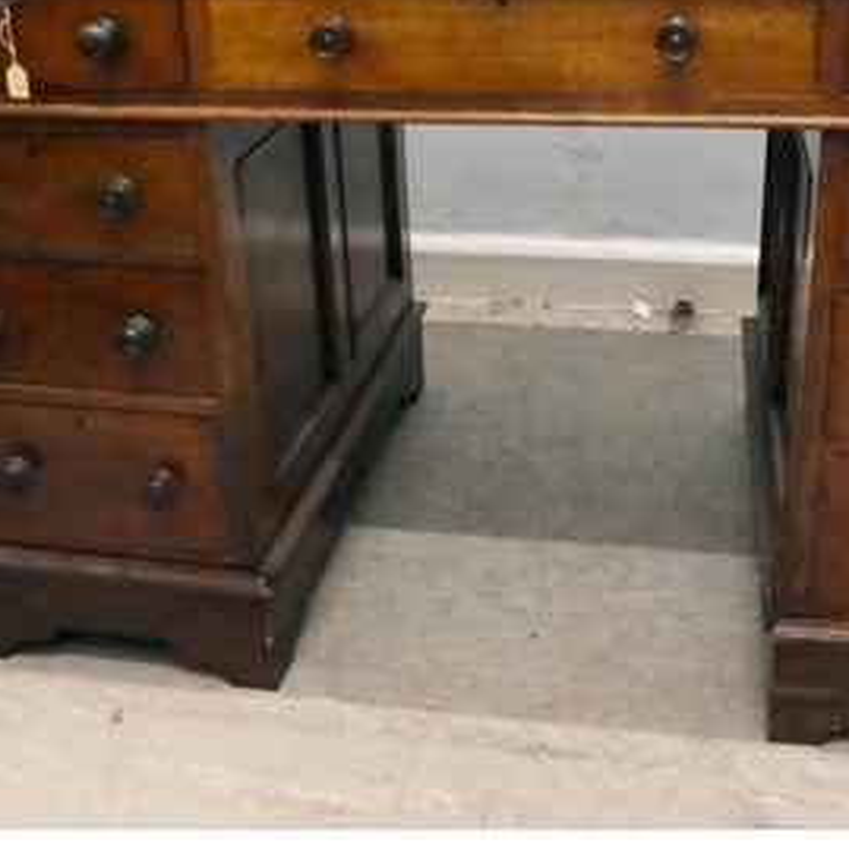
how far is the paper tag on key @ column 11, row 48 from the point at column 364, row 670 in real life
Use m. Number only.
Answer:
0.71
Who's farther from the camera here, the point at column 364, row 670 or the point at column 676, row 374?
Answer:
point at column 676, row 374
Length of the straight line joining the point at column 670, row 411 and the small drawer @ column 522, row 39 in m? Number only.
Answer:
0.89
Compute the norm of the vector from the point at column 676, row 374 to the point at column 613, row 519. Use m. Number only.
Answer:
0.37
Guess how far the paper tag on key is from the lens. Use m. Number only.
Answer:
1.71
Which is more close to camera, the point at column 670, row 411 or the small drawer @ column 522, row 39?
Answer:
small drawer @ column 522, row 39
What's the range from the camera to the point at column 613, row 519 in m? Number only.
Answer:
2.21
